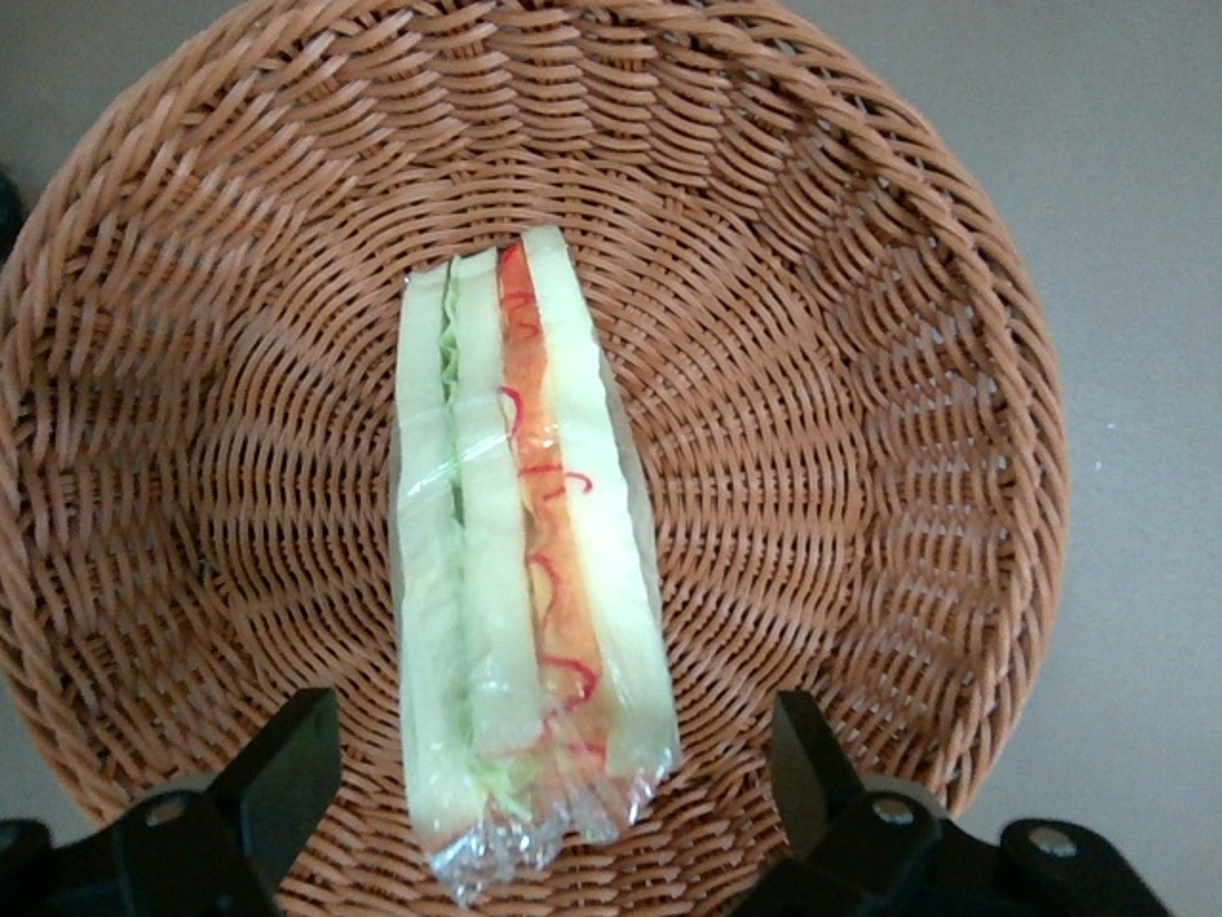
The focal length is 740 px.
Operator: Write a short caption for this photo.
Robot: A wrapped sandwich rests in a wicker basket beneath a dark gripper.
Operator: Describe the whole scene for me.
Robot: Seen from above, a round woven basket sits on a plain greyish surface with a plastic-wrapped sandwich lying inside it. The sandwich has pale bread with green and orange-red layers and squiggly red lines. Two dark gripper fingers reach in from the bottom of the view.
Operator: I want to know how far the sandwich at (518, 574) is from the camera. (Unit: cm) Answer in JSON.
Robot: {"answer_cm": 14}
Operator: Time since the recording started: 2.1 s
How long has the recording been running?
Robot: The recording has been running for 2.1 s.
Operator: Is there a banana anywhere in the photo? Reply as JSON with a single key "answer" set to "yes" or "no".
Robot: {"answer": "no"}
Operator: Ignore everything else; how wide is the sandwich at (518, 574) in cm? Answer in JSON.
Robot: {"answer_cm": 5}
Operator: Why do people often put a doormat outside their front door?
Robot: A doormat lets people wipe dirt and water off their shoes before coming inside.
